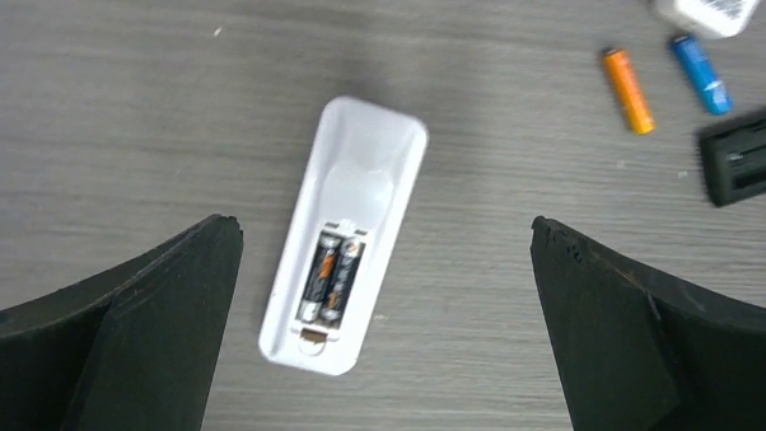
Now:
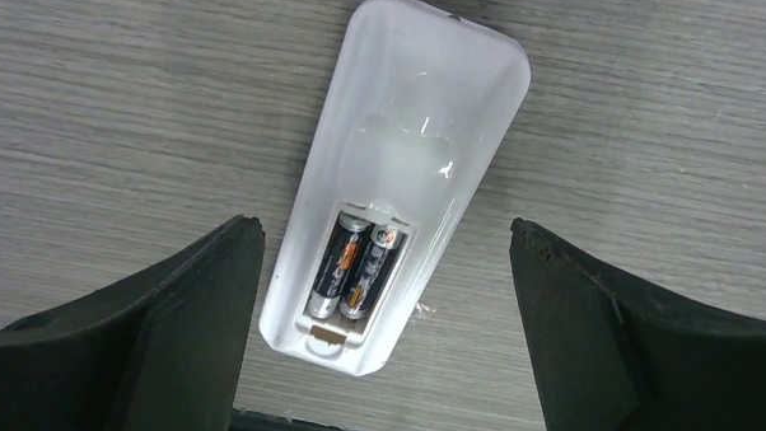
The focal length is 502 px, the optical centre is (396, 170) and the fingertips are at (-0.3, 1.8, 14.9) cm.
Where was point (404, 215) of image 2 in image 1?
[363, 227]
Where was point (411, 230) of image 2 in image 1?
[367, 240]
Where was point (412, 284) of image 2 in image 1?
[370, 288]
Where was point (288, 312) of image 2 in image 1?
[283, 320]
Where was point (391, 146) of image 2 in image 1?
[351, 184]
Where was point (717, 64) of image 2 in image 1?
[527, 124]
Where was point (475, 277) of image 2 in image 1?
[413, 285]
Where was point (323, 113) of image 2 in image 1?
[306, 168]
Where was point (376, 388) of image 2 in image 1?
[347, 402]
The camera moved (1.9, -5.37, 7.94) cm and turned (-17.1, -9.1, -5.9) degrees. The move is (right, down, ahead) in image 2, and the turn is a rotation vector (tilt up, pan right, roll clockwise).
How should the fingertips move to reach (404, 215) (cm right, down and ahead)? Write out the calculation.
Match in image 1: (363, 227)
Lens distortion: small
With the camera's turn undone = (363, 227) rotated by (17.1, 9.1, 5.9) degrees = (446, 76)
Disparity in y = 76 - 215 = -139 px
Pixels from centre = 76 - 170 = -94 px
Depth = (focal length · move down - pixels from centre · move ahead) / disparity = (502 · (-5.37) - (-94) · 7.94) / (-139) = (-2695.74 - (-746.36)) / (-139) = -1949.38 / (-139) = 14.0 cm
Right of the camera = (x - centre x) · depth / focal length = (404 - 396) · 14.0 / 502 = 0.2 cm
Down from the camera = (y - centre y) · depth / focal length = (215 - 170) · 14.0 / 502 = 1.3 cm
Offset = (right, down, depth) - fingertips = (0.2, 1.3, 14.0) - (-0.3, 1.8, 14.9) = (0.5, -0.5, -0.9) cm
Between the fingers? maybe
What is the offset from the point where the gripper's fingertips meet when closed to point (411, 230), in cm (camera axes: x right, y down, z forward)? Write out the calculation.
Match in image 1: (367, 240)
Lens distortion: small
With the camera's turn undone = (367, 240) rotated by (17.1, 9.1, 5.9) degrees = (448, 90)
Disparity in y = 90 - 230 = -140 px
Pixels from centre = 90 - 170 = -80 px
Depth = (focal length · move down - pixels from centre · move ahead) / disparity = (502 · (-5.37) - (-80) · 7.94) / (-140) = (-2695.74 - (-635.2)) / (-140) = -2060.54 / (-140) = 14.7 cm
Right of the camera = (x - centre x) · depth / focal length = (411 - 396) · 14.7 / 502 = 0.4 cm
Down from the camera = (y - centre y) · depth / focal length = (230 - 170) · 14.7 / 502 = 1.8 cm
Offset = (right, down, depth) - fingertips = (0.4, 1.8, 14.7) - (-0.3, 1.8, 14.9) = (0.7, 0.0, -0.2) cm
Between the fingers? yes
